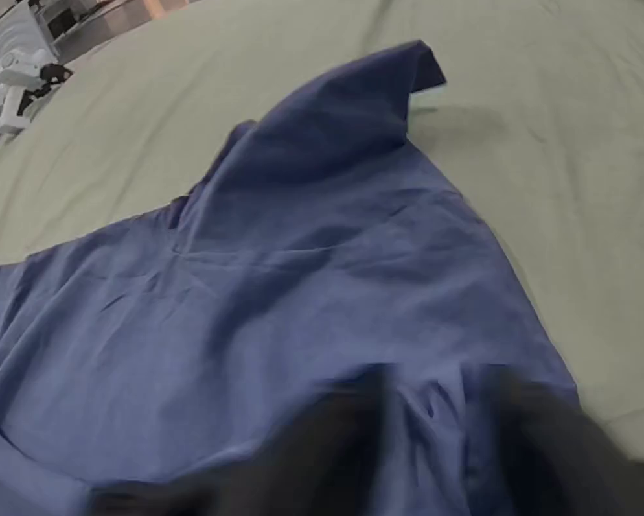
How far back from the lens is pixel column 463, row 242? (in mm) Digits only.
178
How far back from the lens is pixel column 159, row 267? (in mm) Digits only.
243
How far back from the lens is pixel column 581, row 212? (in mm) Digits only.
167
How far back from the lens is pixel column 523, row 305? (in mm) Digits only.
151
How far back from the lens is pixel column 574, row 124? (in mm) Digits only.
198
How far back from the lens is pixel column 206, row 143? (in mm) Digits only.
315
